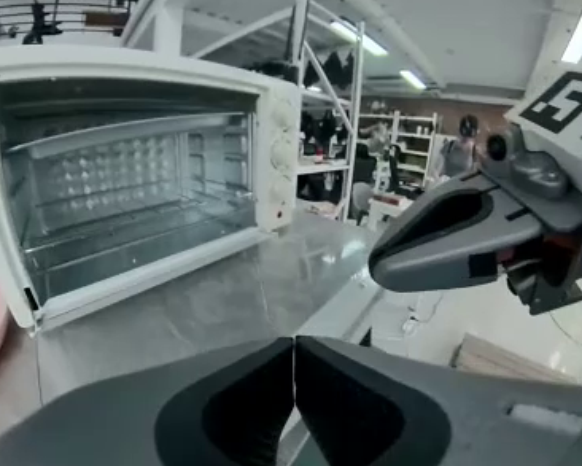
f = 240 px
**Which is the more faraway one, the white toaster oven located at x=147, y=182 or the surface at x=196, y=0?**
surface at x=196, y=0

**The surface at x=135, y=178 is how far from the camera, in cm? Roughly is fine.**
41

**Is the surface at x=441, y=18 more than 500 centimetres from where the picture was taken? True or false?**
False.

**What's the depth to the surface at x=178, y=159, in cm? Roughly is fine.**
47

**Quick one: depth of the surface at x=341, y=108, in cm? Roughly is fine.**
134

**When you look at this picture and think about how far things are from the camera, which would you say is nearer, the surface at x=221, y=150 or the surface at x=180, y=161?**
surface at x=221, y=150

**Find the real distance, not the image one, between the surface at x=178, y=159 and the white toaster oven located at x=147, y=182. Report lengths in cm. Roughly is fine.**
8

